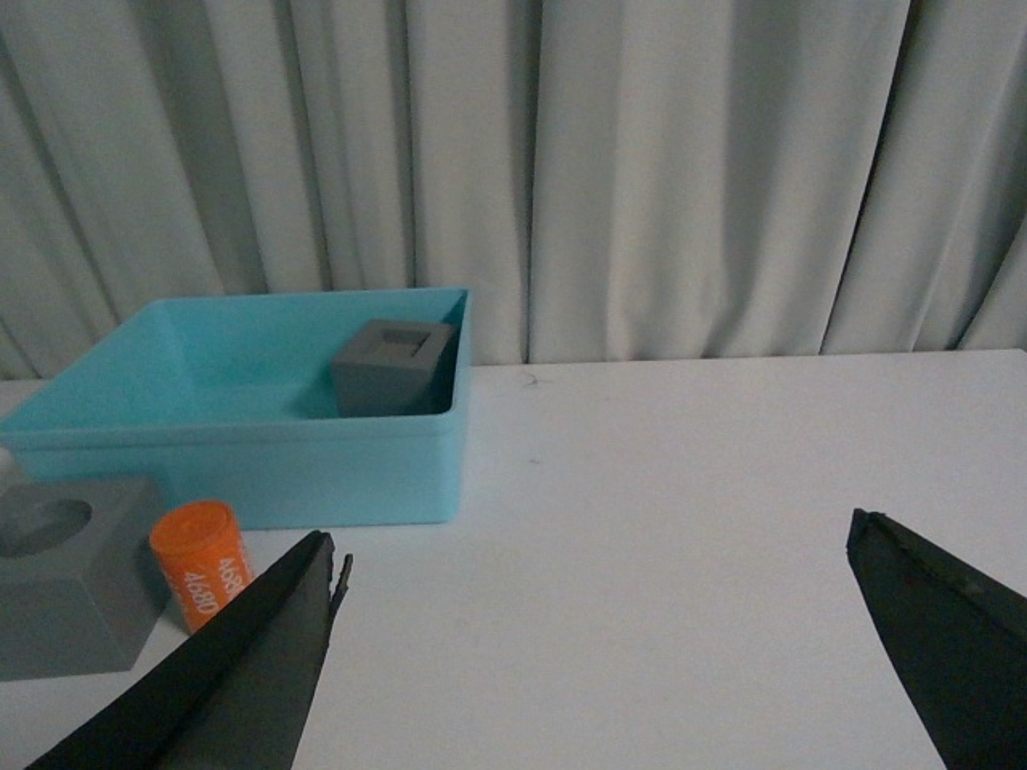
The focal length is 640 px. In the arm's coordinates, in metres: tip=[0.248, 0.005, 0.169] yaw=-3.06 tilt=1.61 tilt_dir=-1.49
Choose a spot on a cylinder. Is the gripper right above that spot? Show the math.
Cylinder: pixel (204, 562)
Spot straight below the gripper: below the image
Error right in the image ≈ -0.190 m
Error up in the image ≈ 0.196 m
Image right, in the arm's axes = (cos(yaw), sin(yaw)) = (cos(-3.06), sin(-3.06)) = (-0.997, -0.082)
Image up, in the arm's axes = (-sin(yaw), cos(yaw)) = (0.082, -0.997)
Move = error right · image right + error up · image up = -0.190 · (-0.997, -0.082) + 0.196 · (0.082, -0.997) = (0.206, -0.180) m
New position = tip + move = (0.248, 0.005) + (0.206, -0.180) = (0.454, -0.175) m
Length of the move = √(0.206² + (-0.180)²) = 0.274 m
Lined up (within 0.02 m)? 0.274 ≥ 0.02, so no
